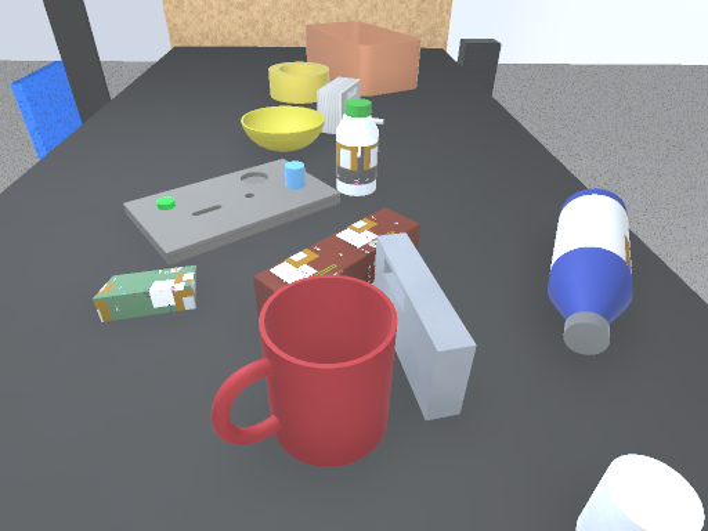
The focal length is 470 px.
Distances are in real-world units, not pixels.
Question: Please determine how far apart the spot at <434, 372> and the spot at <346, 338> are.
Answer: Approx. 69 mm.

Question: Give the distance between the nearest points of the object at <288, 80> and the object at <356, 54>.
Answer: Approx. 40 mm.

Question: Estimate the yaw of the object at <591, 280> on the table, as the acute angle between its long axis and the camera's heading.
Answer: Approx. 23 degrees.

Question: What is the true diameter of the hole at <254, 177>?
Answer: Approx. 34 mm.

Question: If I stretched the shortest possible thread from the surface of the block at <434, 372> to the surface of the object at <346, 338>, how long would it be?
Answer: Approx. 22 mm.

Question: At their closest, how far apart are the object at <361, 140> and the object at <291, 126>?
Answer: Approx. 88 mm.

